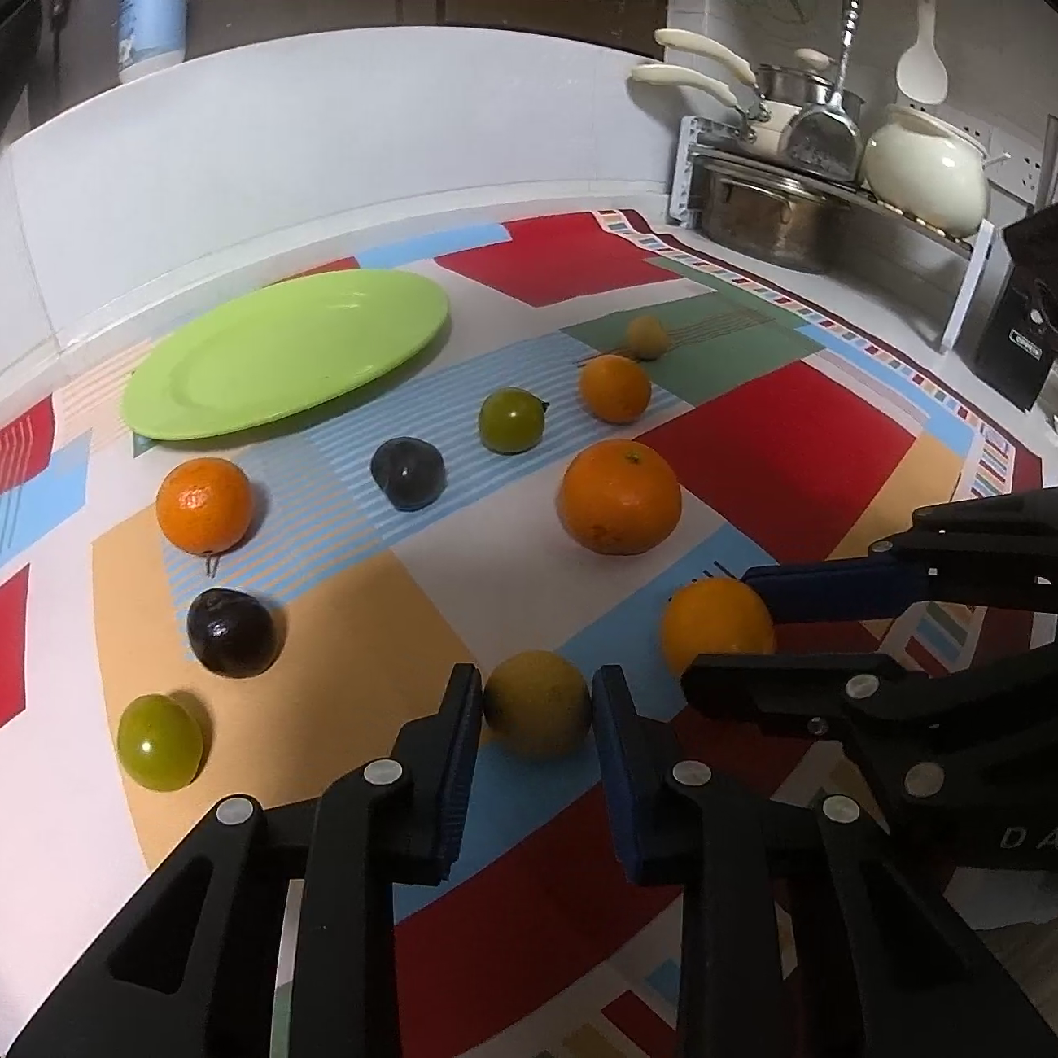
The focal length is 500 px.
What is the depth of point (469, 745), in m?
0.097
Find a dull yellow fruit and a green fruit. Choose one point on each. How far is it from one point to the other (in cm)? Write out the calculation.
Dull yellow fruit: pixel (537, 704), depth: about 11.4 cm
Green fruit: pixel (160, 741), depth: about 10.2 cm
Offset in the image plane: about 10.5 cm
Depth offset = 11.4 - 10.2 = 1.2 cm
Straight-line distance = sqrt(offset in the image plane^2 + depth offset^2) = sqrt(10.5^2 + 1.2^2) = 10.6 cm
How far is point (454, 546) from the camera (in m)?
0.176
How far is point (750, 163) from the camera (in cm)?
41.2
